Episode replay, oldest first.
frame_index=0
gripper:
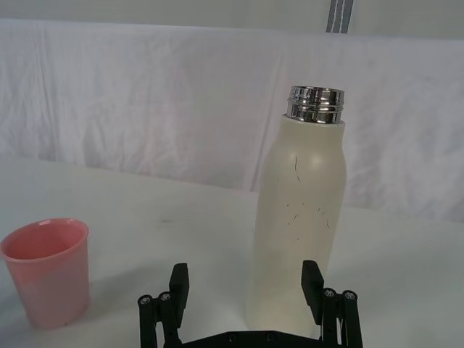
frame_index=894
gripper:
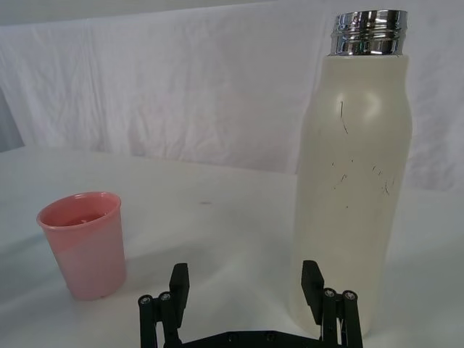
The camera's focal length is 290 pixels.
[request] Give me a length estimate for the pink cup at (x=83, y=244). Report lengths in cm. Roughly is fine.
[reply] 10cm
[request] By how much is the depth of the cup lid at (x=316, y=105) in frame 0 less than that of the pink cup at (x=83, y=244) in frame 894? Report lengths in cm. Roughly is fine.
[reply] 4cm
